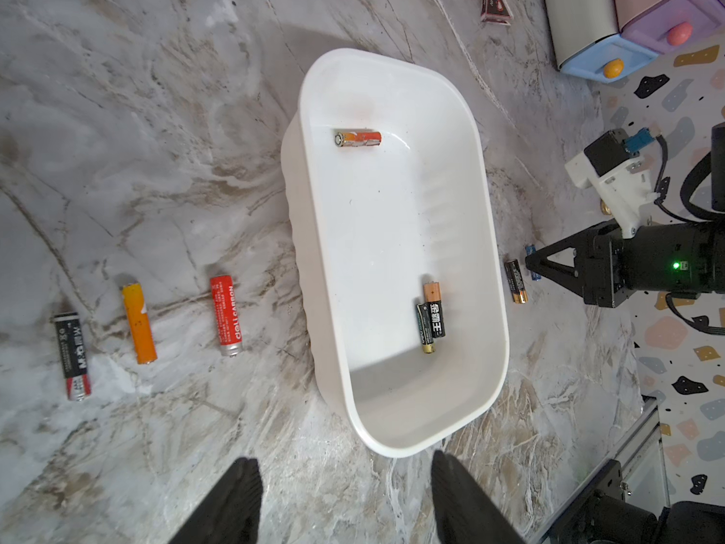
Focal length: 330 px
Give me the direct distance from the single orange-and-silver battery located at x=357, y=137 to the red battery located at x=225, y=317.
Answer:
0.172 m.
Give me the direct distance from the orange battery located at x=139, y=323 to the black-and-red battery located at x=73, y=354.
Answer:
0.032 m.
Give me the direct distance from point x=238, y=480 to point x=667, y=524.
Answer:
0.550 m.
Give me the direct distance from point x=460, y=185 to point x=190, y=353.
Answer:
0.238 m.
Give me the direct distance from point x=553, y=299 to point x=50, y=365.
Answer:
0.517 m.
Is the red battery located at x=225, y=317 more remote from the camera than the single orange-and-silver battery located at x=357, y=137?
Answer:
No.
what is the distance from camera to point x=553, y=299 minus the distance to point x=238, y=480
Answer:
0.380 m.
